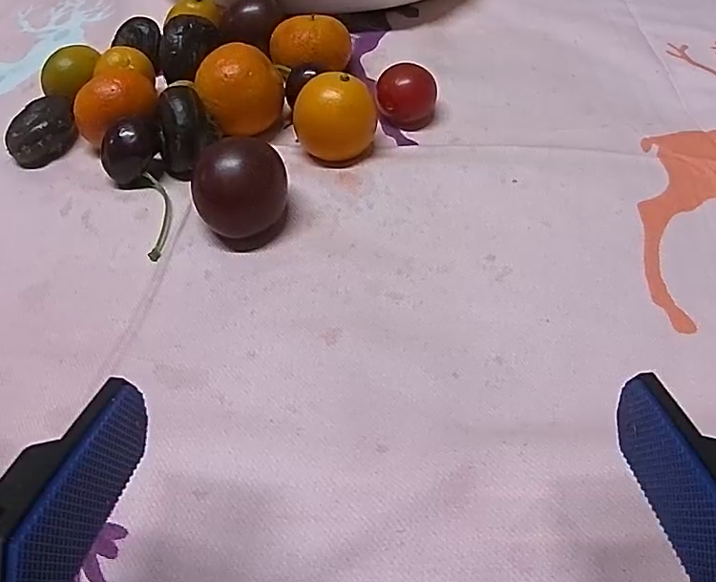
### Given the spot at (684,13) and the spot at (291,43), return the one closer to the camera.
The spot at (291,43) is nearer.

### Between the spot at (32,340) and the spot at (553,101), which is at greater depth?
The spot at (553,101) is more distant.

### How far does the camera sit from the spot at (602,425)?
I'd say 171 millimeters.

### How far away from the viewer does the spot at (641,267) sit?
Depth: 213 millimeters.

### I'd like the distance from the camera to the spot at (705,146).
I'd say 260 millimeters.

